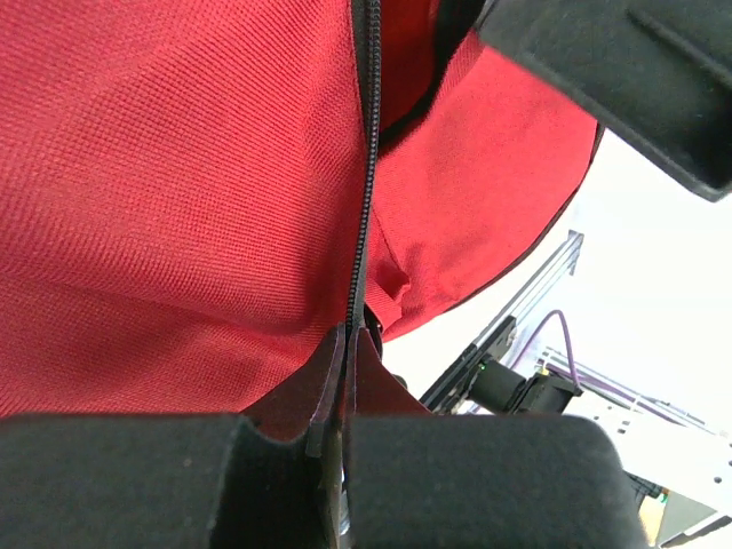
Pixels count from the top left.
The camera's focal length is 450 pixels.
which is deeper the point at column 630, row 388 or the point at column 119, row 205
Answer: The point at column 630, row 388
Find the depth of the point at column 159, row 374. Measure in centimeters.
Answer: Approximately 13.2 cm
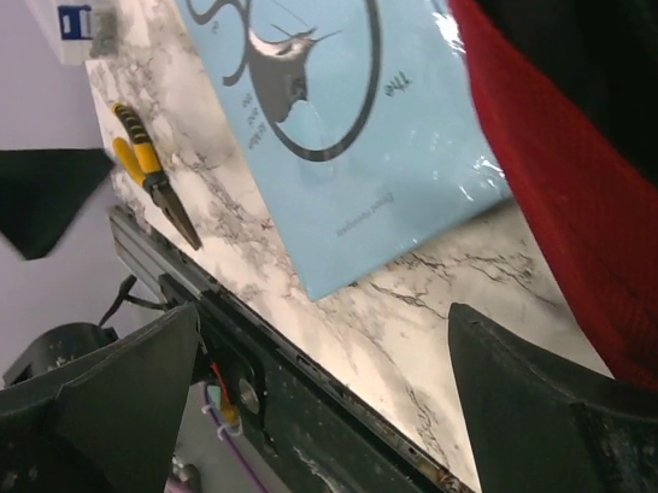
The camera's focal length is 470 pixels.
which is deeper the point at column 610, row 304 or the point at column 54, row 440
Answer: The point at column 610, row 304
Find the depth of the point at column 292, row 253. Measure in centimeters.
Answer: Approximately 24.0 cm
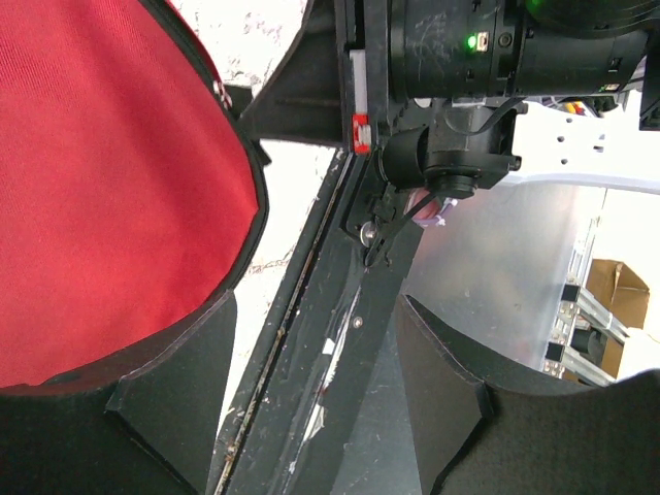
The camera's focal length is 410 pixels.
which is deeper the point at column 536, row 155 or the point at column 565, row 229
Answer: The point at column 565, row 229
Find the depth of the point at column 325, row 249. Measure in centimeters.
Answer: Approximately 41.7 cm
